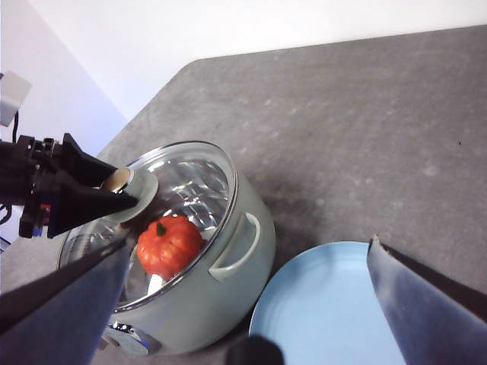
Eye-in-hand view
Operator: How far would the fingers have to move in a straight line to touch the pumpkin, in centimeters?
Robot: About 30 cm
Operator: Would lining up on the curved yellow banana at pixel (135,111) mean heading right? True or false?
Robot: I'd need a view that shows the curved yellow banana, and this one doesn't.
